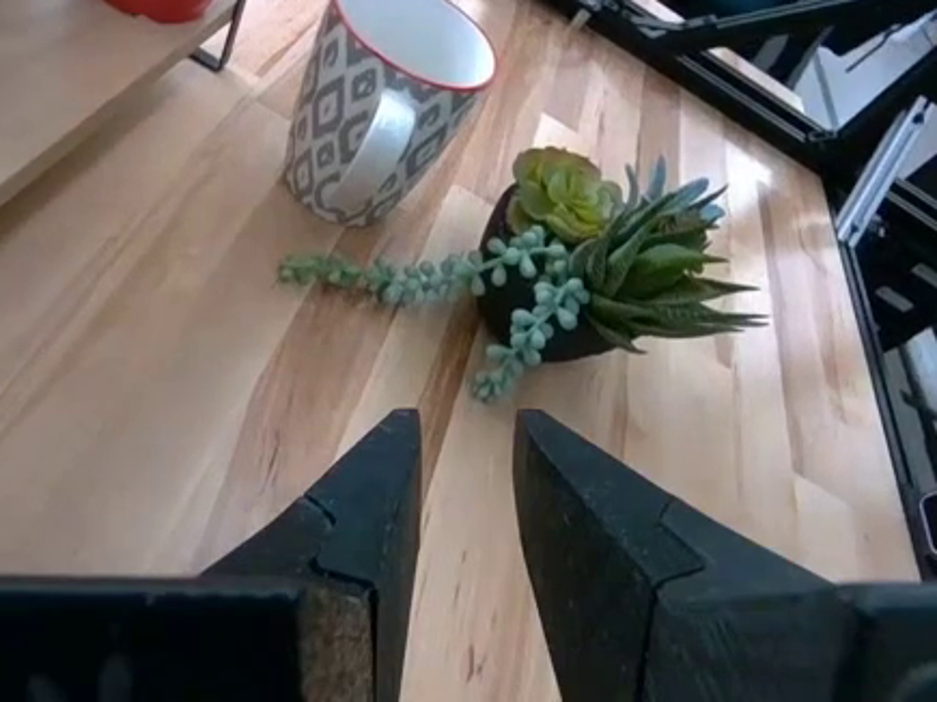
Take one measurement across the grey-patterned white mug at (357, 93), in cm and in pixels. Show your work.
Real span ≈ 7.2 cm
Endpoints: (307, 69), (448, 139)
Span in pixels = √((448 − 307)² + (139 − 69)²) = 157 px
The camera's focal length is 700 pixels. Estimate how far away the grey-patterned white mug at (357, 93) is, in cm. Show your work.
Depth = focal length × real span / span in pixels = 700 × 7.2 / 157 = 32.1 cm
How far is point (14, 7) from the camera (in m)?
0.298
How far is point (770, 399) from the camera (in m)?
0.459
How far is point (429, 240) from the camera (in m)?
0.402
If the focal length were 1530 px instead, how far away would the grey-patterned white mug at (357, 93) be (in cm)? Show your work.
Depth = focal length × real span / span in pixels = 1530 × 7.2 / 157 = 70.2 cm
